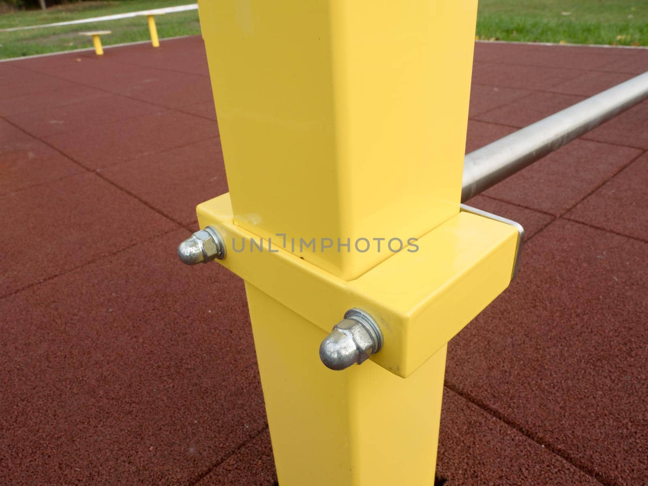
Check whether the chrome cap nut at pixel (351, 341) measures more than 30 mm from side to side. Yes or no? No
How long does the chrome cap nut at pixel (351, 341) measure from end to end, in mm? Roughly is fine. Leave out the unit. 28
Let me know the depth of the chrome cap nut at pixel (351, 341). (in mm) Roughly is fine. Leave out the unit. 284
